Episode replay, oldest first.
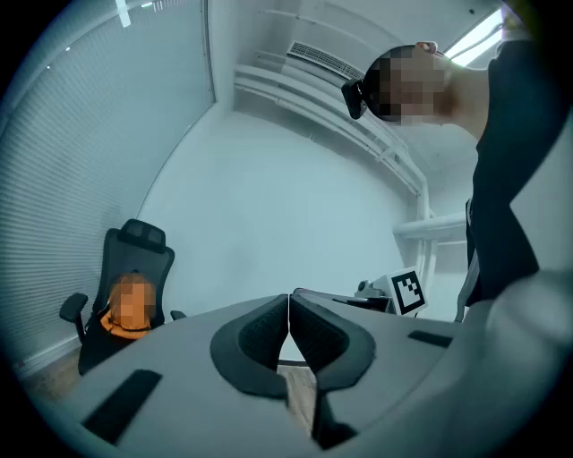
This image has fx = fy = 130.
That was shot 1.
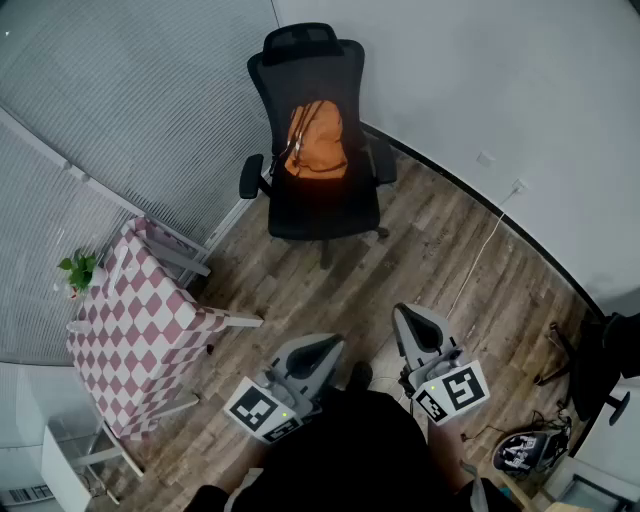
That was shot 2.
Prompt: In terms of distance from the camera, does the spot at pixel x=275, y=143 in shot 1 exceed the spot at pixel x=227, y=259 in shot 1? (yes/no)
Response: yes

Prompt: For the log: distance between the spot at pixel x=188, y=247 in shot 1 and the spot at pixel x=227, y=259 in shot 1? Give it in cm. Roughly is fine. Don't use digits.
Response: thirty-eight centimetres

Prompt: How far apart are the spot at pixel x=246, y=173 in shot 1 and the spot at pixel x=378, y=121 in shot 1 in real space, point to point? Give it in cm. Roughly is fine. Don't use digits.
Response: one hundred sixty-four centimetres

